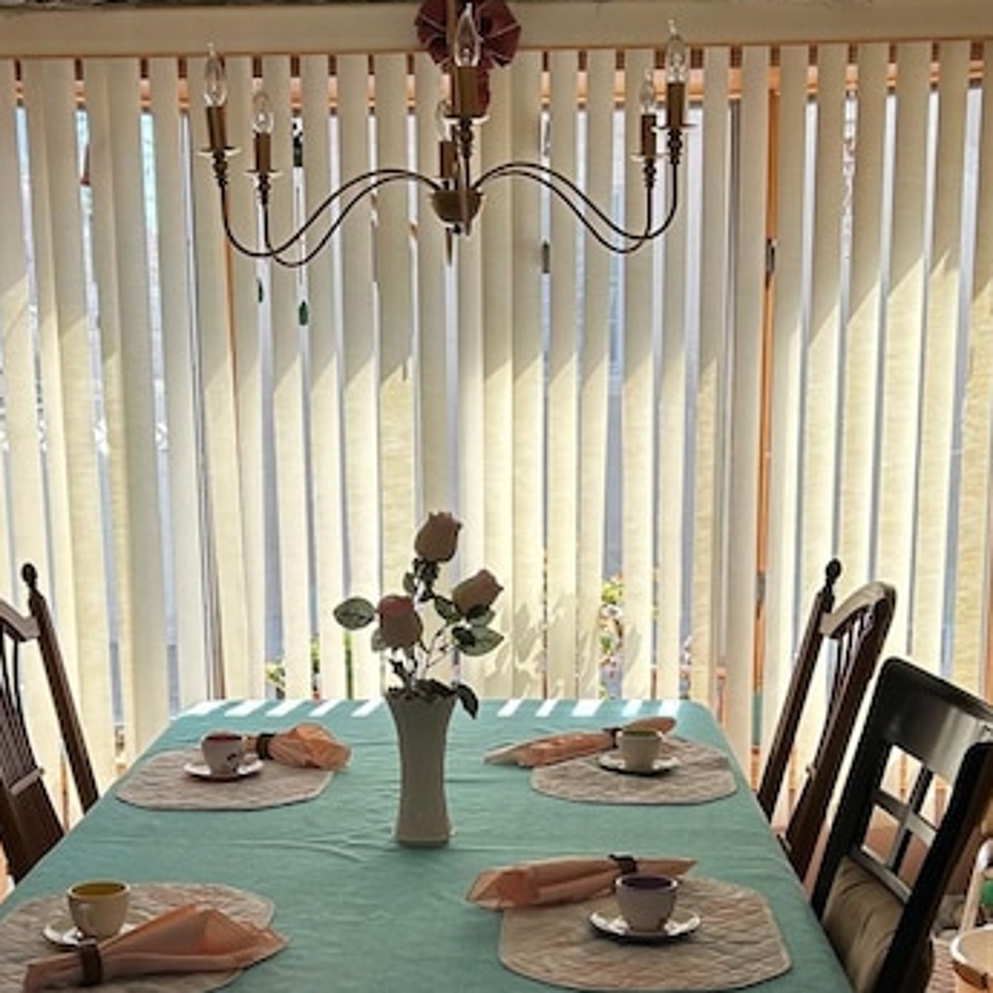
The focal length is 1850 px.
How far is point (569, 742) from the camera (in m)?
3.04
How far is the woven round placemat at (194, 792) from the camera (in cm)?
285.5
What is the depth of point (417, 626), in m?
2.46
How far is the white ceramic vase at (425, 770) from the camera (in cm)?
254.1
